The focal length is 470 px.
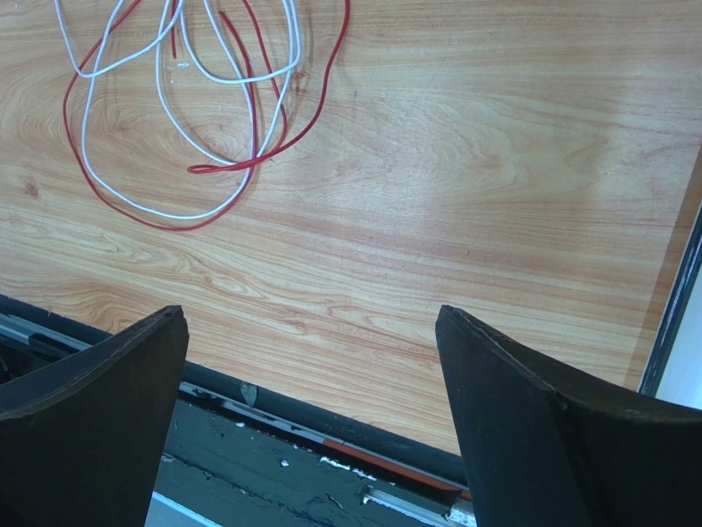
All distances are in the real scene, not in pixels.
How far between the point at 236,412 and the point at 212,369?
38 millimetres

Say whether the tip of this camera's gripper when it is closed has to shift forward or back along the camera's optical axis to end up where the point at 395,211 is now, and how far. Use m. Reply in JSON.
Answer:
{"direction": "forward", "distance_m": 0.101}

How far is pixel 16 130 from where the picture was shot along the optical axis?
351 mm

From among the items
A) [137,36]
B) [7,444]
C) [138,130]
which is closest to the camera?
[7,444]

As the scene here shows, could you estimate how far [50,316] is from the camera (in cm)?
42.4

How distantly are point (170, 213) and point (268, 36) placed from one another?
13.5 cm

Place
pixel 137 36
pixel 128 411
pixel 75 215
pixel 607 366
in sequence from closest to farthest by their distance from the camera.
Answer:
1. pixel 128 411
2. pixel 607 366
3. pixel 137 36
4. pixel 75 215

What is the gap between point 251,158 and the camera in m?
0.273

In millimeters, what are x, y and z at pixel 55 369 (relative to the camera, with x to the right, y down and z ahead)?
(-59, 21, 89)

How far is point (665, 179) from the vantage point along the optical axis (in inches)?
7.87

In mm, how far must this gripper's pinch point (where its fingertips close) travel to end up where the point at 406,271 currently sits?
118

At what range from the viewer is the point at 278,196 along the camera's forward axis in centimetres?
27.5

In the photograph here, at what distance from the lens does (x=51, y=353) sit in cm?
43.0

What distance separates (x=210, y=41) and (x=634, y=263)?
0.795 ft

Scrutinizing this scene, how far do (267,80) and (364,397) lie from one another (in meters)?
0.197

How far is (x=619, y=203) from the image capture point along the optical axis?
0.686 feet

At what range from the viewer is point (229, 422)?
357 mm

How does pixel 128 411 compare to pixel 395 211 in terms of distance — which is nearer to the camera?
pixel 128 411

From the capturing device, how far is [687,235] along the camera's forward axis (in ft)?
0.668

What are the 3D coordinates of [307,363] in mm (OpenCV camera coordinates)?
(-29, 65, 308)

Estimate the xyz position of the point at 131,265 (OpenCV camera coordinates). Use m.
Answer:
(-0.167, 0.001, 0.347)

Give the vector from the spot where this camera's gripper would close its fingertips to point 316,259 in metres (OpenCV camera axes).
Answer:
(-0.008, -0.019, 0.130)

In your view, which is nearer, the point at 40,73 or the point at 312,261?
the point at 312,261

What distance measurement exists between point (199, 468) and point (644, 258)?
1.156 ft

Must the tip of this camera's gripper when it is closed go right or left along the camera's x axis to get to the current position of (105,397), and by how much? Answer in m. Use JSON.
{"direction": "left", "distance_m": 0.035}

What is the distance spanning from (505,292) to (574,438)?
0.174m

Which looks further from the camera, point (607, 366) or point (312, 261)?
point (312, 261)
